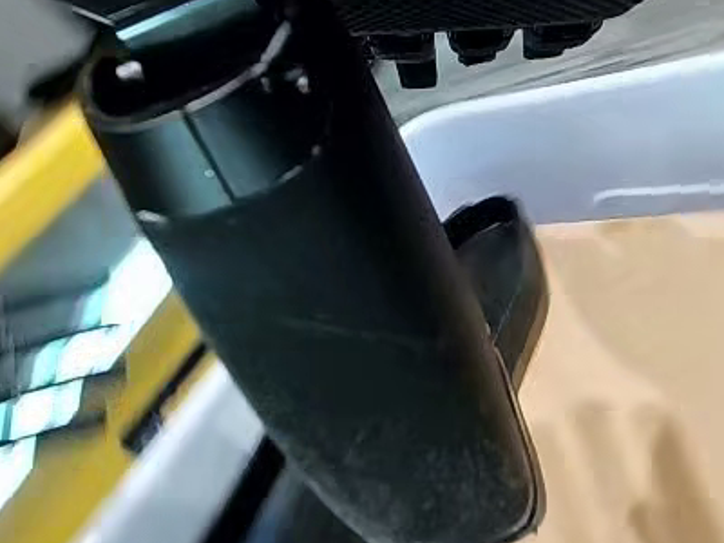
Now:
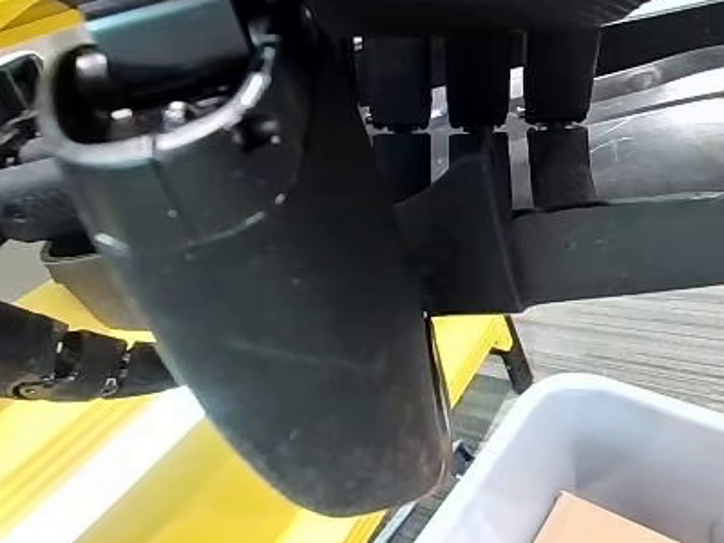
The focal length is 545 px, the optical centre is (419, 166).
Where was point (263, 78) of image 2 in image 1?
moved
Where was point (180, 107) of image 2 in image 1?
moved
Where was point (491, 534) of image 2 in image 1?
hidden
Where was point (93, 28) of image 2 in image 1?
moved
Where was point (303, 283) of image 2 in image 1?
on the gripper
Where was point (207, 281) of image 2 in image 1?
on the gripper
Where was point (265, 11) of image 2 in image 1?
on the gripper
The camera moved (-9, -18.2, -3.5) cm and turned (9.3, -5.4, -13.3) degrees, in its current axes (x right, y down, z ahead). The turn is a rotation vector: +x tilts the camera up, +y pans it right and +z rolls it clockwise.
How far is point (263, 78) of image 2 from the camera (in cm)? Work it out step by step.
In image 1: it moved, so can't triangulate
Depth by eye ≈ 6.0 cm
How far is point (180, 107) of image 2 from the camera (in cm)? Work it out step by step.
In image 1: it moved, so can't triangulate
Depth by eye ≈ 6.2 cm
